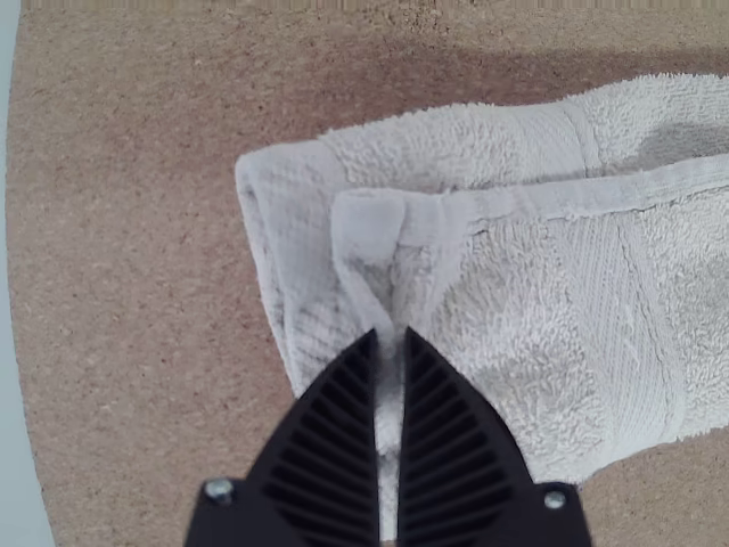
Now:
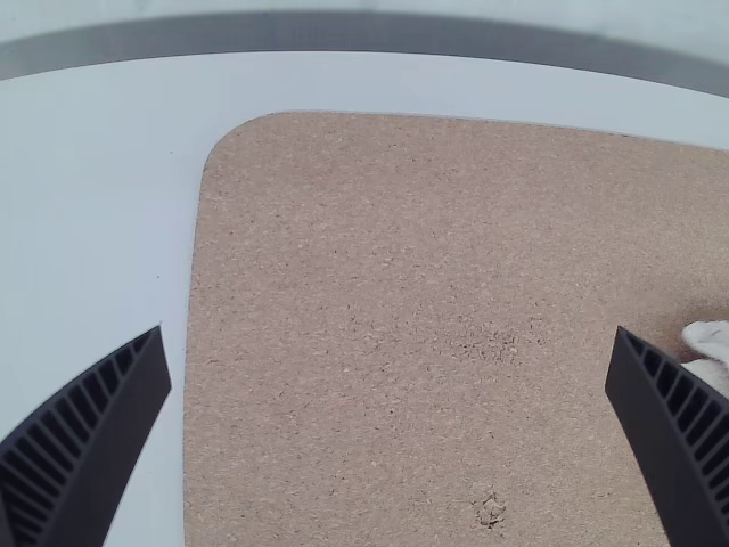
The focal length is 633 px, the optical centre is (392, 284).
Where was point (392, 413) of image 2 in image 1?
[262, 109]
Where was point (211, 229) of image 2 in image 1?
out of view
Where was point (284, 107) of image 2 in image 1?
out of view
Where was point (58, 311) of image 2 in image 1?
out of view
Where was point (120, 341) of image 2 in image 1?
out of view
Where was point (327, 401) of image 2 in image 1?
[173, 109]
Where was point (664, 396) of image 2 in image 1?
on the gripper
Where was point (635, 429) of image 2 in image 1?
on the gripper
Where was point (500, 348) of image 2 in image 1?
[417, 12]
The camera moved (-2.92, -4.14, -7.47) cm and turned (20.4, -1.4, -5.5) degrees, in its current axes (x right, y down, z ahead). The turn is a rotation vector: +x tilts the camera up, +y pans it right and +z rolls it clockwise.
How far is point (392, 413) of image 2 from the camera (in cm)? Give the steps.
Match in image 1: (262, 109)
Lens distortion: too large to triangulate
Estimated depth ≈ 24.4 cm
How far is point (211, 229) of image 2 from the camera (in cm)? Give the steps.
Match in image 1: out of view, so can't triangulate
Estimated depth ≈ 26.5 cm
